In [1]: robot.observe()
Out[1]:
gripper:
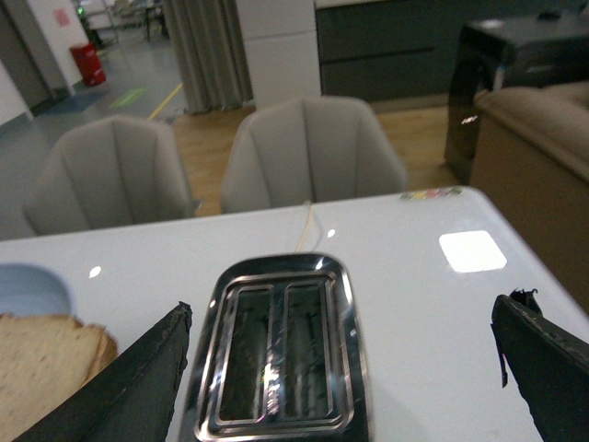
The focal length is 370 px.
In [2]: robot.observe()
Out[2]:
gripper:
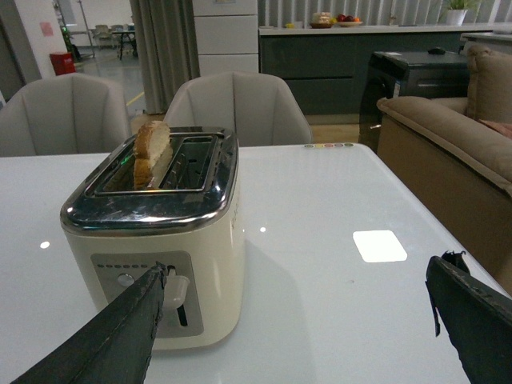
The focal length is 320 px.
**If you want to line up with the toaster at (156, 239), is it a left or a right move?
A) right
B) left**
B

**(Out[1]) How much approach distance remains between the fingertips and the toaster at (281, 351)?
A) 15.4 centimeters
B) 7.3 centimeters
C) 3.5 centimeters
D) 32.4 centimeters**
A

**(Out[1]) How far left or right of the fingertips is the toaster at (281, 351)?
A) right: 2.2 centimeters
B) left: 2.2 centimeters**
B

